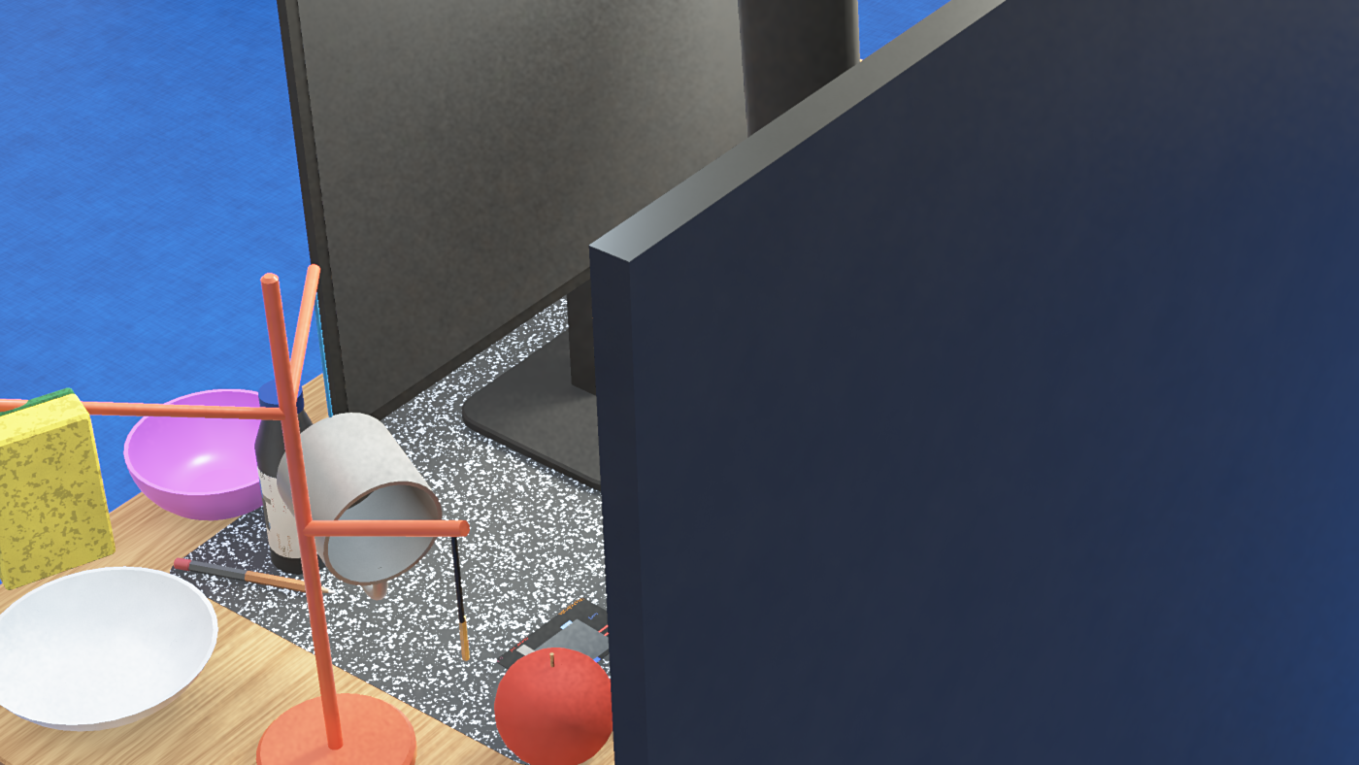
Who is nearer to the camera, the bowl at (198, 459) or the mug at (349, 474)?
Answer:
The mug.
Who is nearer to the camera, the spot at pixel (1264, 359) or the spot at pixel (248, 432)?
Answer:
The spot at pixel (1264, 359).
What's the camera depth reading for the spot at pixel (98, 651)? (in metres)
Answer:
Approx. 1.62 metres.
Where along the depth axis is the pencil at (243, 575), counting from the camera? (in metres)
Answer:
Approx. 1.68 metres.
